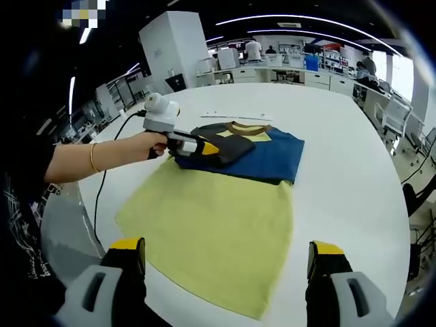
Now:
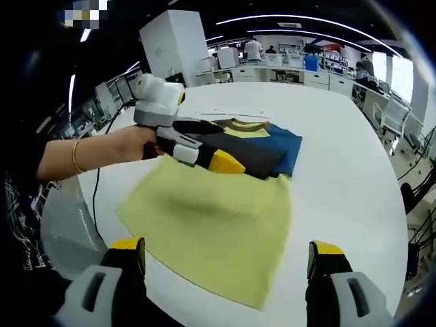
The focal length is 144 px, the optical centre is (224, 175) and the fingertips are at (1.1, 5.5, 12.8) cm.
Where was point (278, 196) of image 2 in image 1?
[280, 204]
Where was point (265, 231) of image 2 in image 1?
[266, 240]
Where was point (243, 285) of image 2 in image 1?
[242, 296]
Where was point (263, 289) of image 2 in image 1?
[262, 301]
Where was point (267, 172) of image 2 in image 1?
[268, 178]
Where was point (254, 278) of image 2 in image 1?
[253, 289]
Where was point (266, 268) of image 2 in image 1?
[266, 280]
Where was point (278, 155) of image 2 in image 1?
[280, 160]
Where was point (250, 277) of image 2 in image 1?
[249, 288]
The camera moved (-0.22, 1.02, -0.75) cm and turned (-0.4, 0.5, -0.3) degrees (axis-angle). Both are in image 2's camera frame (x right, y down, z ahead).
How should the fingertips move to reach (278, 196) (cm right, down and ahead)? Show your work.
Match in image 1: (280, 204)
Lens distortion: small
Without the rotation = (280, 204) rotated by (0.4, -0.5, 0.3) degrees = (278, 203)
Disparity in y = 203 - 196 = 7 px, too small to triangulate
Depth: about 23.5 cm
Right of the camera: about 9.4 cm
Down from the camera: about 3.7 cm
Offset = (right, down, depth) - fingertips = (9.4, 3.7, 23.5) - (1.1, 5.5, 12.8) = (8.3, -1.8, 10.7) cm
Between the fingers? no
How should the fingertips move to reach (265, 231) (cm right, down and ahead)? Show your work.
Match in image 1: (266, 240)
Lens distortion: small
Without the rotation = (266, 240) rotated by (0.4, -0.5, 0.3) degrees = (264, 239)
Disparity in y = 239 - 231 = 8 px, too small to triangulate
Depth: about 20.1 cm
Right of the camera: about 6.2 cm
Down from the camera: about 8.5 cm
Offset = (right, down, depth) - fingertips = (6.2, 8.5, 20.1) - (1.1, 5.5, 12.8) = (5.1, 3.0, 7.3) cm
Between the fingers? no
